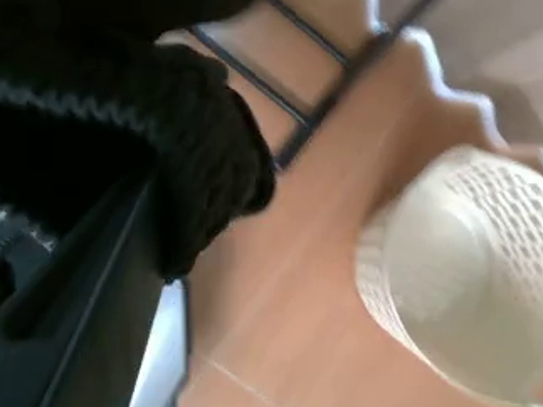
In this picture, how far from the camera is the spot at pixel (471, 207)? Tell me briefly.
119.3 cm, roughly.
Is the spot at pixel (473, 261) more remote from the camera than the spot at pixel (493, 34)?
Yes
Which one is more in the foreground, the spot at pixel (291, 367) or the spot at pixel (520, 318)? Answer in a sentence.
It looks like the spot at pixel (520, 318) is nearer.
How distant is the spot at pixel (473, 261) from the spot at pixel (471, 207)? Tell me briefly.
About 12.4 cm, straight-line.
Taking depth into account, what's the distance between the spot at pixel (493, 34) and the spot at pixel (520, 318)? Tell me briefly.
approx 55.4 cm
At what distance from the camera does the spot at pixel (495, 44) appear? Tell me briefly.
Somewhere near 100.7 cm.
